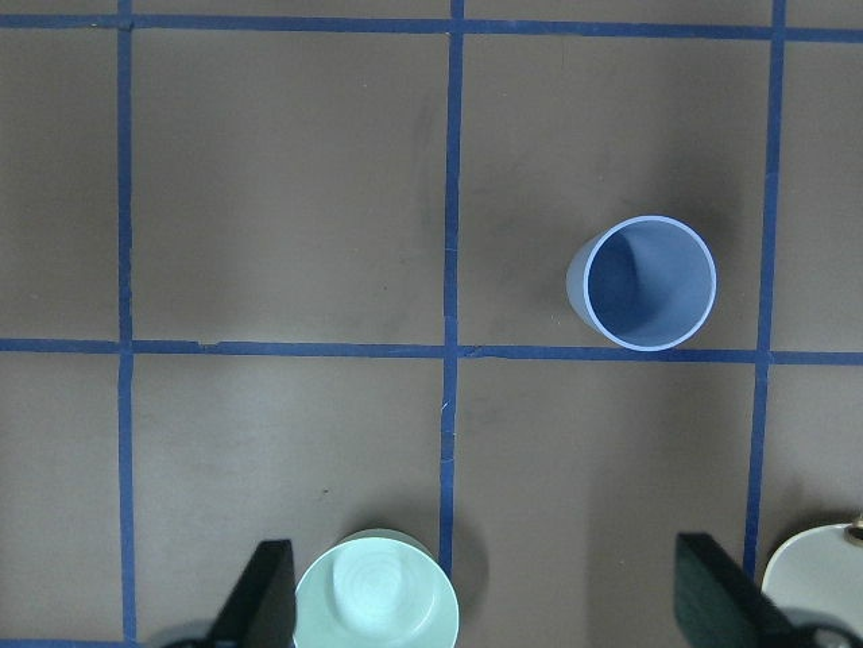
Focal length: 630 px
1. Quick one: fingertip distance to the green bowl @ 378,594?
roughly 36.7 cm
